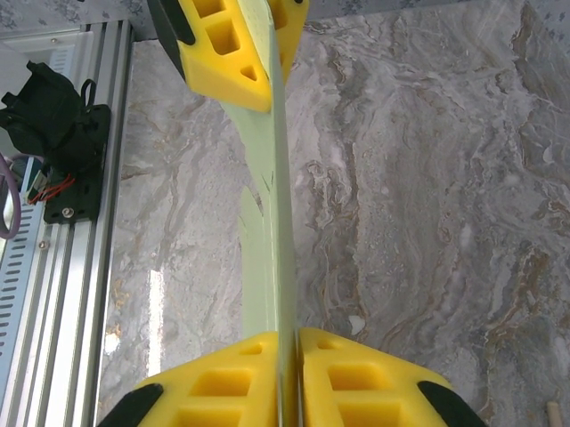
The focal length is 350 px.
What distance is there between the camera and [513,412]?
35.1 cm

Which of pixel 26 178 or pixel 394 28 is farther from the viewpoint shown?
pixel 394 28

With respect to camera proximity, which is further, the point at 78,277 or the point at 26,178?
the point at 26,178

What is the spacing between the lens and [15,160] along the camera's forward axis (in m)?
0.52

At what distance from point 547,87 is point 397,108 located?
0.773 ft

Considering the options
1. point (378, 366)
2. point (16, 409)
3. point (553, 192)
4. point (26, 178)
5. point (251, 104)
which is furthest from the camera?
point (26, 178)

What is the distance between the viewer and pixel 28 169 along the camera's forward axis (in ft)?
1.68

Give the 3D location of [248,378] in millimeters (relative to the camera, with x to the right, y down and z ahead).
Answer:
(-7, 33, 69)

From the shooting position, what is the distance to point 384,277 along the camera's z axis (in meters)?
0.42

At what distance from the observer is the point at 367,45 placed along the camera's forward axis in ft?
1.92

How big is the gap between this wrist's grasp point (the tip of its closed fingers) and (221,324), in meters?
0.33

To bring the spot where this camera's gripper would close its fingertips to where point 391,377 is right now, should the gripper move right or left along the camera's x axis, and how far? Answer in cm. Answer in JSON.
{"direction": "right", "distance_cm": 1.9}

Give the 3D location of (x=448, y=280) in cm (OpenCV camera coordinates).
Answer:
(19.2, 7.9, 41.1)

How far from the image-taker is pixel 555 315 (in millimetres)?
388

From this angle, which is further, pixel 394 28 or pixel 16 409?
pixel 394 28

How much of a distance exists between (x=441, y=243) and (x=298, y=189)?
0.635 feet

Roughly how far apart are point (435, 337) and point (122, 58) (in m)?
0.65

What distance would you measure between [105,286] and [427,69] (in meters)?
0.57

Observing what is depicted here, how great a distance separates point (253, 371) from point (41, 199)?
1.689 feet

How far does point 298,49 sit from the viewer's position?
1.936 ft

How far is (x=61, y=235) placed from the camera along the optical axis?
0.46 metres

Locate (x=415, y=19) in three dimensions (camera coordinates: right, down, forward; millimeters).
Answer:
(229, -345, 609)

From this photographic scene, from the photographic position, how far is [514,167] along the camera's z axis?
1.550 feet

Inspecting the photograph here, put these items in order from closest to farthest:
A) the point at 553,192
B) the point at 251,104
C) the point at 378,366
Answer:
1. the point at 378,366
2. the point at 251,104
3. the point at 553,192

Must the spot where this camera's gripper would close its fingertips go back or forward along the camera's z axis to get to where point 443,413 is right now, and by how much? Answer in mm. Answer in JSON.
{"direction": "back", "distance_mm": 39}

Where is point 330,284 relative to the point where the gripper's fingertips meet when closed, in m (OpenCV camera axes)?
(0.052, 0.049, 0.322)

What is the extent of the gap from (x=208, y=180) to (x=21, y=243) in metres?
0.26
